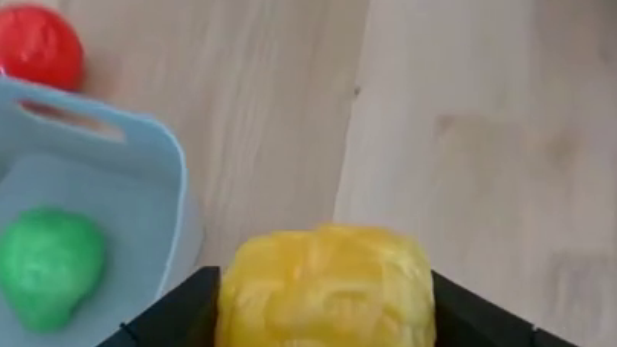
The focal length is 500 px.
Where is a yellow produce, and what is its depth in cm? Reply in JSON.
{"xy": [326, 330], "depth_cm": 7.8}
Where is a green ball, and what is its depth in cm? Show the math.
Pixel: (51, 246)
Opposite edges: (12, 306), (84, 217)
Span in the image = sqrt((84 - 12)^2 + (306 - 217)^2) = 114 px
Real span: about 5.3 cm
Distance = focal length * real span / span in the image = 500 * 5.3 / 114 = 23.2 cm
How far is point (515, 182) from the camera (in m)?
0.258
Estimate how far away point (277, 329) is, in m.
0.081
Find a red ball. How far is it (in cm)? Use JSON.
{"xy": [31, 48], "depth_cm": 26.1}
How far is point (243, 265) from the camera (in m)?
0.092
